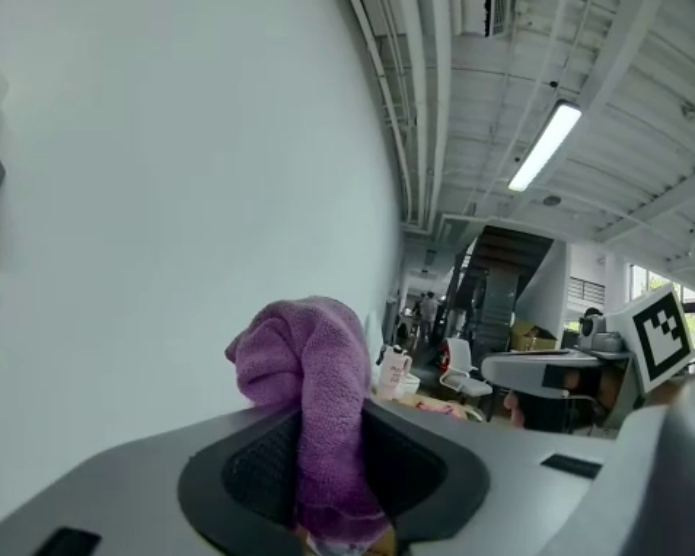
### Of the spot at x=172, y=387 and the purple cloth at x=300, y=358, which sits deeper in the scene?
the spot at x=172, y=387

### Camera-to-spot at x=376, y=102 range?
136.6 centimetres

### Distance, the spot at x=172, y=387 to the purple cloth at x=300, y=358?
50.4 centimetres

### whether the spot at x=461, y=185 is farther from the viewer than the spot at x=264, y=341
yes

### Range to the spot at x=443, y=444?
4.7 centimetres

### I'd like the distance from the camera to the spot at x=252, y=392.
8.3 centimetres

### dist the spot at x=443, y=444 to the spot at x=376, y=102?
186.8 centimetres

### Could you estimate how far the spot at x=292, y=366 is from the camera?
8.4 centimetres

